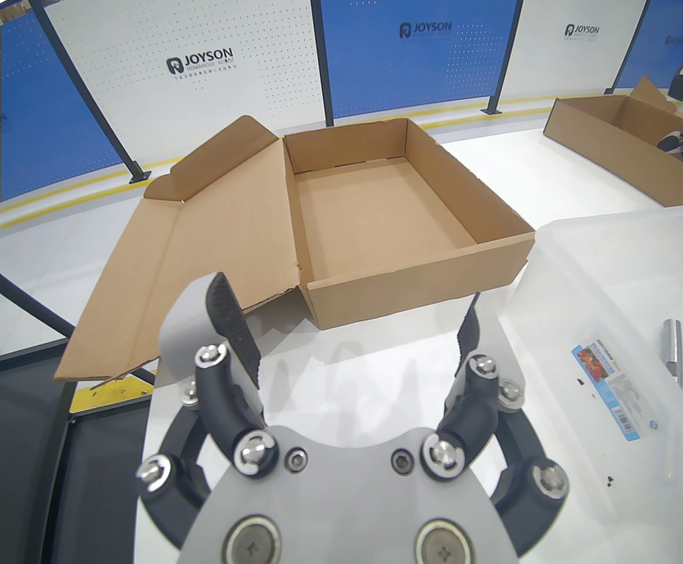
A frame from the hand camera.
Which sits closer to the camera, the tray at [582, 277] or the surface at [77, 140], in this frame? the tray at [582, 277]
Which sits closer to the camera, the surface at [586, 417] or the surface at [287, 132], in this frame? the surface at [586, 417]
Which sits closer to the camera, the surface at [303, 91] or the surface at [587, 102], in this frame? the surface at [587, 102]
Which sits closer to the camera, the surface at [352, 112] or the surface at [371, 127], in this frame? the surface at [371, 127]
